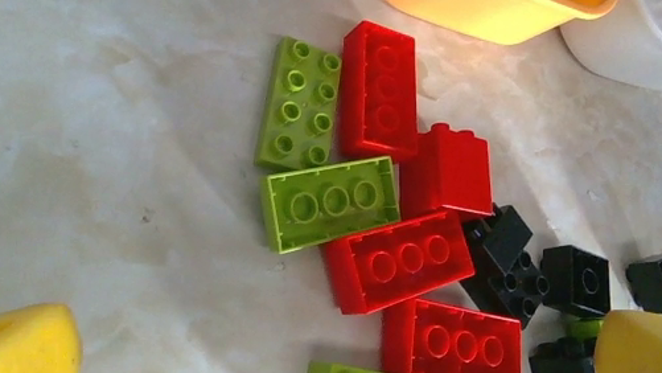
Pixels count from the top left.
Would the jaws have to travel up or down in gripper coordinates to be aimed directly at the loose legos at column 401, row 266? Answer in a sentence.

For pointing at the loose legos at column 401, row 266, the required vertical shift in the end effector's frame is down.

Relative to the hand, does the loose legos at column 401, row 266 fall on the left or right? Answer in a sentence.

The lateral correction needed for the loose legos at column 401, row 266 is to the right.

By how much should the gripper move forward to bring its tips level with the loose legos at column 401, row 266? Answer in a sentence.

The forward offset of the loose legos at column 401, row 266 from the gripper's fingertips along the tool axis is 4.3 in.

